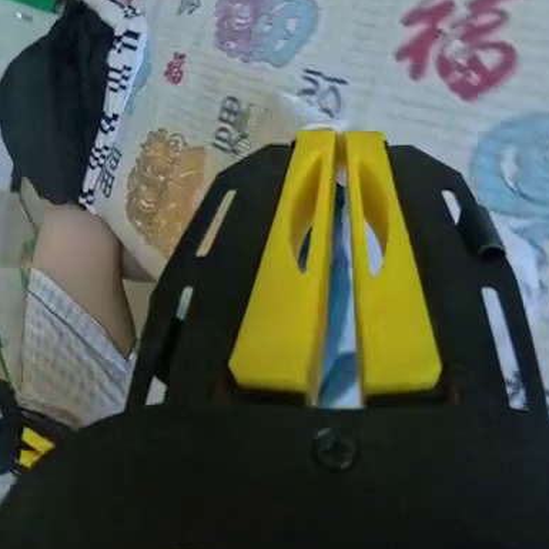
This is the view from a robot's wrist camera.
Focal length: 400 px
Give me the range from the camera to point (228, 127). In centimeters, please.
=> 44.1 centimeters
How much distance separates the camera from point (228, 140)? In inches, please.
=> 17.4 inches
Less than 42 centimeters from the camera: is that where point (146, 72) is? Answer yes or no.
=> No
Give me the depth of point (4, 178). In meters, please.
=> 2.443 meters
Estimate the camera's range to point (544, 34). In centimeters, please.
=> 20.8 centimeters
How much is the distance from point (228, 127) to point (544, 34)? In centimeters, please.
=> 34.4 centimeters
